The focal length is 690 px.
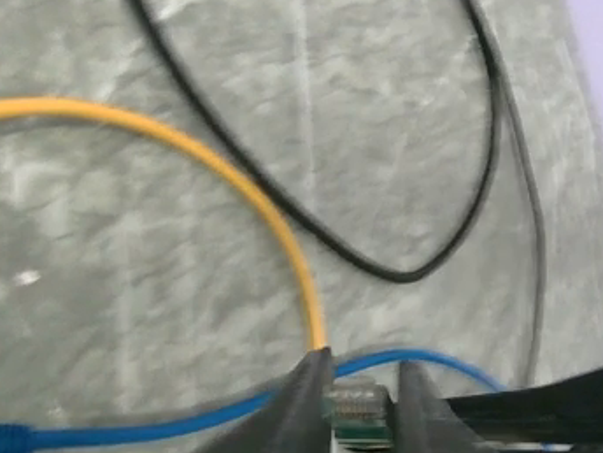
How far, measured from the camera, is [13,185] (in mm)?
251

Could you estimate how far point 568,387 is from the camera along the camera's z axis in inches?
5.09

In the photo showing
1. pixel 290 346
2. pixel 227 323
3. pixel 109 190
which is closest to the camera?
pixel 109 190

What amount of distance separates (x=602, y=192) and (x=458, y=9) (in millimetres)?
259

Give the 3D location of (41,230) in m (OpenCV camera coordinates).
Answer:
(-0.090, 0.002, 0.254)

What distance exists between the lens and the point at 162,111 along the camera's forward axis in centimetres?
30.0

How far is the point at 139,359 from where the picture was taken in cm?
26.8

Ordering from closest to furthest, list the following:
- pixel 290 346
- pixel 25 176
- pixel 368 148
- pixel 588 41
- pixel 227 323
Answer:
pixel 25 176 → pixel 227 323 → pixel 290 346 → pixel 368 148 → pixel 588 41

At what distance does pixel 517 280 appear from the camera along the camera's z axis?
0.49 meters

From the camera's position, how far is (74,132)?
27.1 cm

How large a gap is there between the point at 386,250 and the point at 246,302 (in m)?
0.11

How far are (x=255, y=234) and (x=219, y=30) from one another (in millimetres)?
96

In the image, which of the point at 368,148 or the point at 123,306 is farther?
the point at 368,148

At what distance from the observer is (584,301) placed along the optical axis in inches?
22.29

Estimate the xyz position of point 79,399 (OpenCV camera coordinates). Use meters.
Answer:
(-0.077, 0.061, 0.248)

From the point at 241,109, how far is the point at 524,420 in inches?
9.11

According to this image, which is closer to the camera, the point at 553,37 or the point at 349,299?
the point at 349,299

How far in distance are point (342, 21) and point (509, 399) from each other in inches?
12.00

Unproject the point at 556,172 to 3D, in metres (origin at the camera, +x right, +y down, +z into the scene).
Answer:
(0.219, -0.047, 0.573)

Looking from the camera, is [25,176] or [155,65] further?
[155,65]

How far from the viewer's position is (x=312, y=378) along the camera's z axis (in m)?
0.12

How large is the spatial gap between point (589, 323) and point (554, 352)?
0.08 meters

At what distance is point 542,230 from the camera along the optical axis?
0.53m
